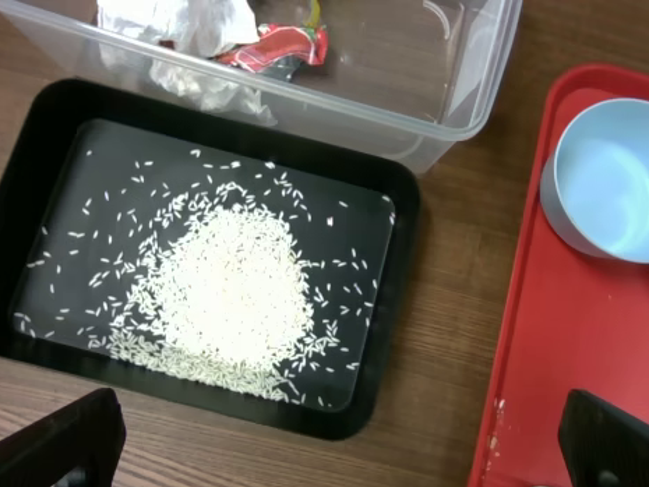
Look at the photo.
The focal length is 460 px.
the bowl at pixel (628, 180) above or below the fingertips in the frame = above
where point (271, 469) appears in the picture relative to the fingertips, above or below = below
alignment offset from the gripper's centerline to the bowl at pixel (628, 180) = right by 22.7 cm, then down by 3.5 cm
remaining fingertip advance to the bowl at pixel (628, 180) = 27.9 cm
